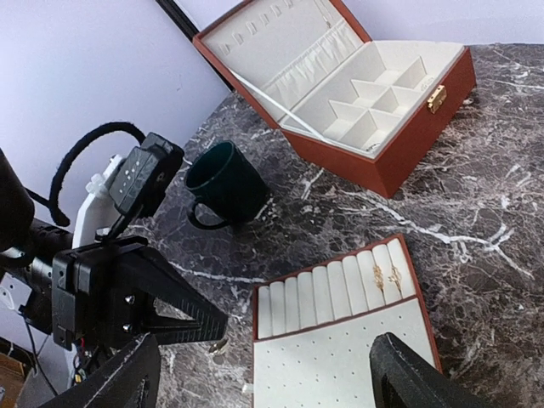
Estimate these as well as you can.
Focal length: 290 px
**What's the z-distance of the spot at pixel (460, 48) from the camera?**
about 271 mm

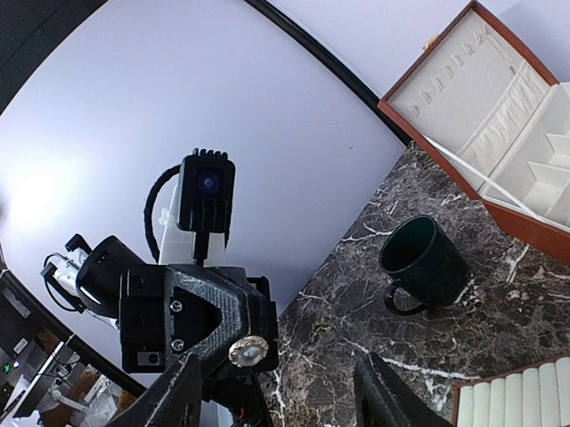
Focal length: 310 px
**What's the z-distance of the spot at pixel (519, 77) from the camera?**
about 298 mm

